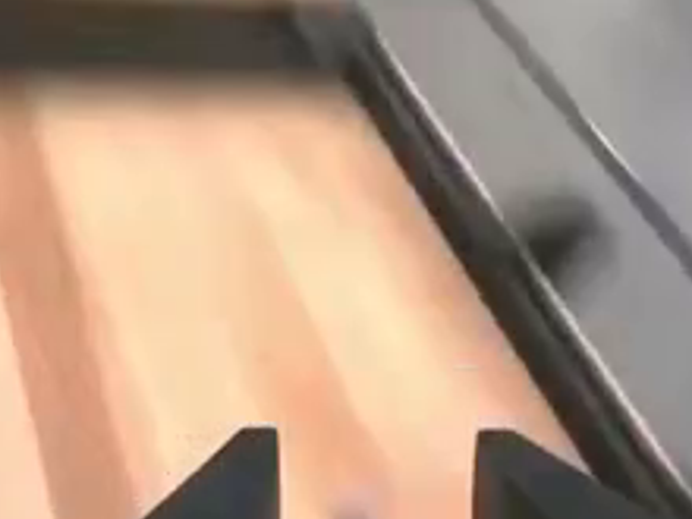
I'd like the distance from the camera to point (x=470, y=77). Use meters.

The camera is 2.387m from point (x=470, y=77).

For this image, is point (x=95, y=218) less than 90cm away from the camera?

Yes.

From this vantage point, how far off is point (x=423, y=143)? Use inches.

Estimated at 21.4in.

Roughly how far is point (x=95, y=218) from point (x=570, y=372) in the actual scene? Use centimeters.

approx 22.1cm

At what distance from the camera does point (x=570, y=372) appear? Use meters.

Close to 0.458m.

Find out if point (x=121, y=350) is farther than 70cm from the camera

No.

